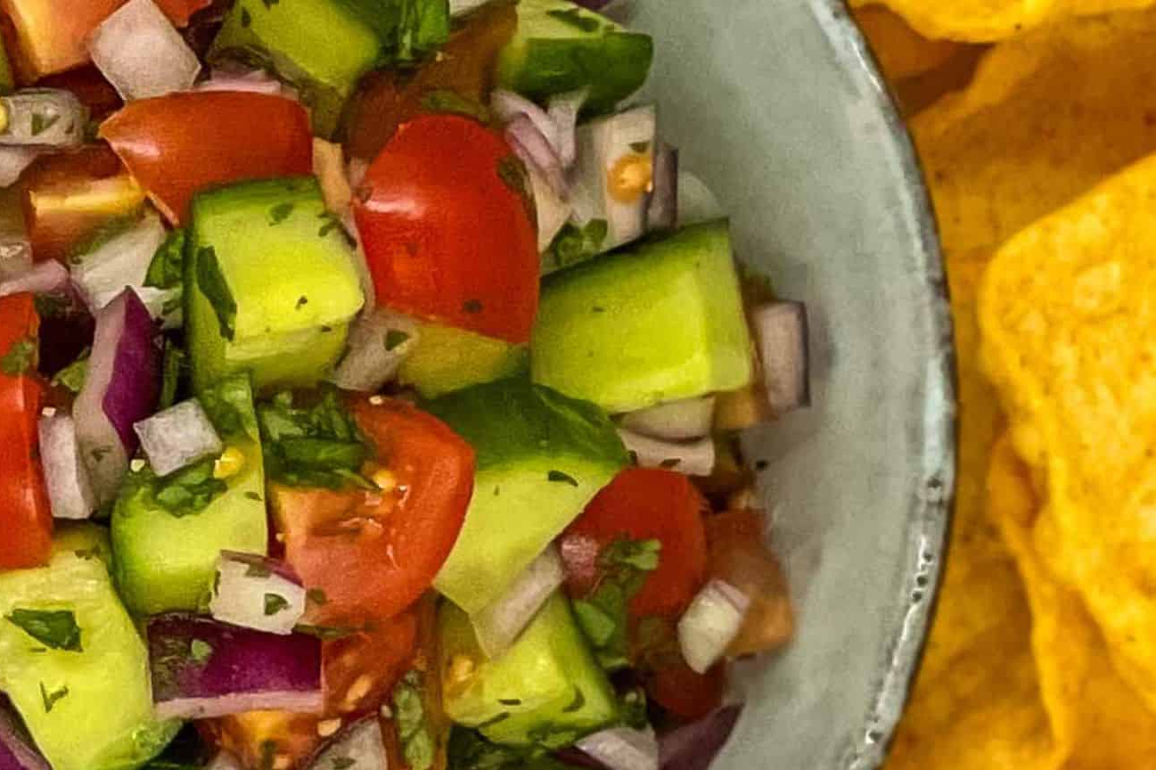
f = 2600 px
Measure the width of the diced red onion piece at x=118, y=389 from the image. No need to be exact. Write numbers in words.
six millimetres
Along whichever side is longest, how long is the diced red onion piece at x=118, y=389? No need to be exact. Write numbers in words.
nineteen millimetres
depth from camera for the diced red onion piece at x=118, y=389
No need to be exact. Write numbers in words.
two hundred thirty millimetres
